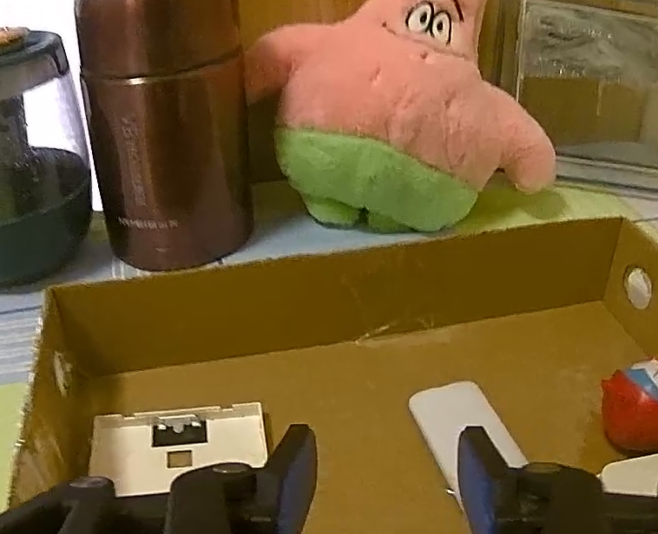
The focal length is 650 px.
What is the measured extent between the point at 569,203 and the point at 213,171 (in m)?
0.293

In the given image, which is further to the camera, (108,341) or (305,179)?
(305,179)

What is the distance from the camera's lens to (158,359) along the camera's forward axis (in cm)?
34.8

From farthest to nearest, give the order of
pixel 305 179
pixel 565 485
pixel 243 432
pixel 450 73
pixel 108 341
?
pixel 305 179, pixel 450 73, pixel 108 341, pixel 243 432, pixel 565 485

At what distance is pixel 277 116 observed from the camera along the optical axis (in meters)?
0.458

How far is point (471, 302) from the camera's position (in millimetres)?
378

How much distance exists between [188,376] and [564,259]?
23.2 cm

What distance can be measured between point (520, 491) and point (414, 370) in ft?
0.844

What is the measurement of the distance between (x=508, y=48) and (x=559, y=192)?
0.132 m

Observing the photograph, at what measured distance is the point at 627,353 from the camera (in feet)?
1.187

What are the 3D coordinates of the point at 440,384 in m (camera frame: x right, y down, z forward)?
(0.059, 0.063, 0.342)

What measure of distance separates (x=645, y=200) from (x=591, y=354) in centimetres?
23.7

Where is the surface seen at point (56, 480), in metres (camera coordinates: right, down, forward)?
(-0.118, 0.090, 0.251)

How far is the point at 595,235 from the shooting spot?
0.375 m

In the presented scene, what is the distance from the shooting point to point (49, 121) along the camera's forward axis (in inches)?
15.76

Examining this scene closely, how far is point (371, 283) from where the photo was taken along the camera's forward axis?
35.5cm

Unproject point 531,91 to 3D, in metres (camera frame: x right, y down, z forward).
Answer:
(0.171, -0.152, 0.524)

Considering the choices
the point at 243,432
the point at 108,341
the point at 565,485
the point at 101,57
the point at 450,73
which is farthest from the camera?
the point at 450,73

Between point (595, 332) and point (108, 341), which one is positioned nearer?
point (108, 341)

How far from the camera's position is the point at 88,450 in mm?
295

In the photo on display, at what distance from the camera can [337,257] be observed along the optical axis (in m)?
0.341

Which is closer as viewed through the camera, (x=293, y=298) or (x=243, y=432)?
(x=243, y=432)

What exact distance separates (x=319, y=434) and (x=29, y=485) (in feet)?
0.478
